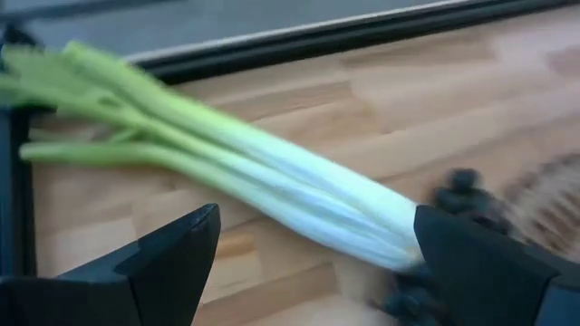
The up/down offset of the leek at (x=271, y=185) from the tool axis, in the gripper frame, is 32 mm down.
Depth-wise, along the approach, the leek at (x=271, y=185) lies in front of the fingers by 102 mm.
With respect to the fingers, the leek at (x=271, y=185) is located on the left.
